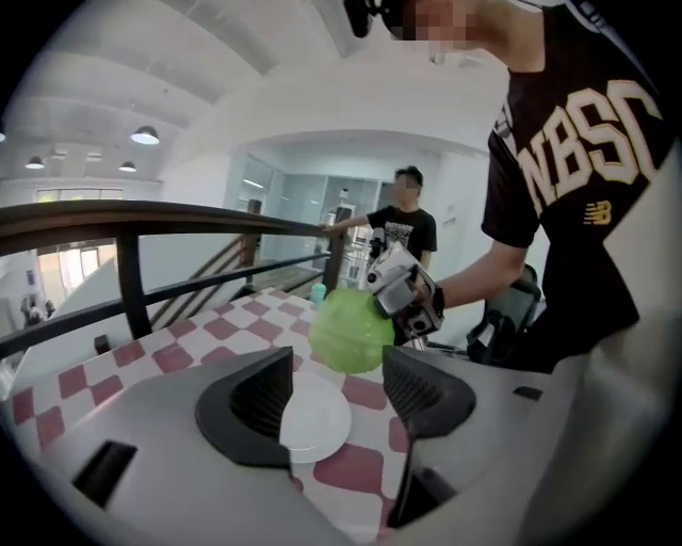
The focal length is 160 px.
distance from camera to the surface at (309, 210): 4.0 meters
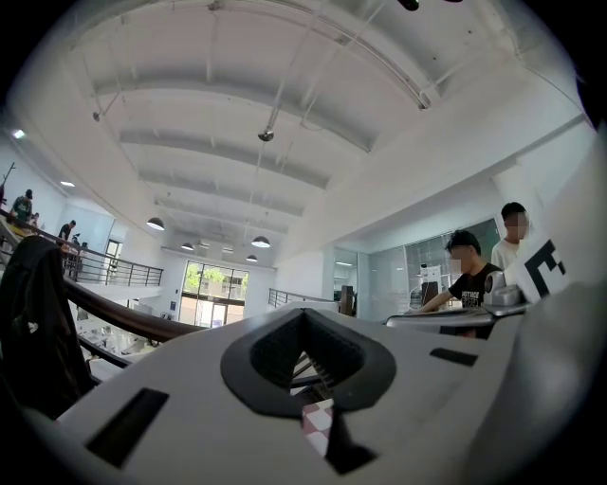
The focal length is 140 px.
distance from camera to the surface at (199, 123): 1.9 meters
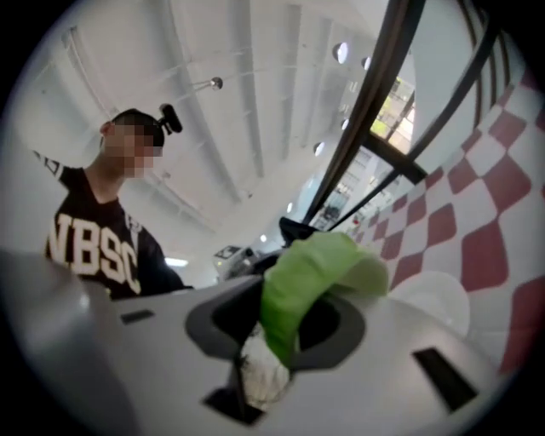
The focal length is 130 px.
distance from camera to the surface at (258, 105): 2.8 meters
